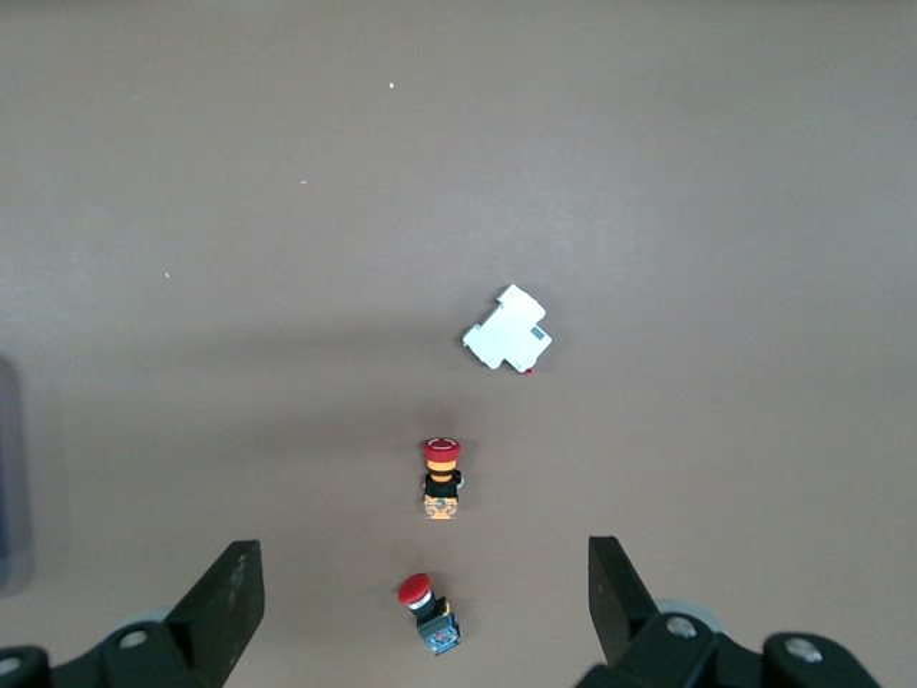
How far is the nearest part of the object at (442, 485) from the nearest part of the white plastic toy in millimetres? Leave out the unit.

86

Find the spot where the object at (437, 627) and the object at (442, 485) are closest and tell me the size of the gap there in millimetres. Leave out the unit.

70

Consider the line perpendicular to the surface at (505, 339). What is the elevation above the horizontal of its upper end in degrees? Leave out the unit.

89

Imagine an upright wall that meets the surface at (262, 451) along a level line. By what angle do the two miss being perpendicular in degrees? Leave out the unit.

0

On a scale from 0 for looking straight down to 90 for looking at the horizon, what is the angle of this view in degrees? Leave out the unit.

6

